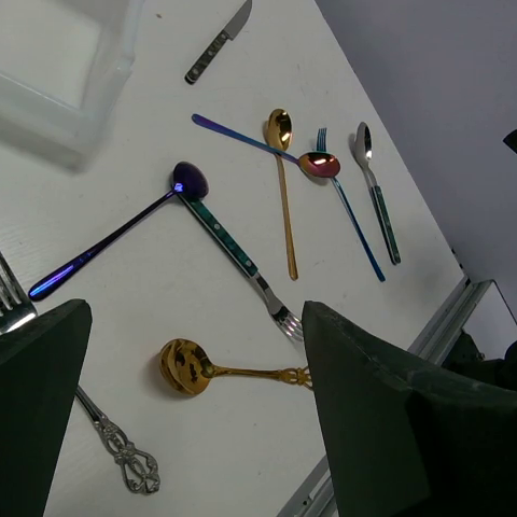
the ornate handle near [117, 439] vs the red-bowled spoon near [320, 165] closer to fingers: The ornate handle.
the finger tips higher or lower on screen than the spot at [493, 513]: Higher.
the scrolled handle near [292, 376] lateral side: Right.
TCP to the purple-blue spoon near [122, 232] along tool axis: 15.4 centimetres.
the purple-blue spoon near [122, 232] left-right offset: Left 6.6 centimetres.
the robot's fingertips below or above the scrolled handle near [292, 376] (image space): Above.
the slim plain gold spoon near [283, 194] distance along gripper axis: 28.8 centimetres.
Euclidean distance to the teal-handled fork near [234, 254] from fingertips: 25.2 centimetres.
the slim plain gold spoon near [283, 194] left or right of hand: Right.
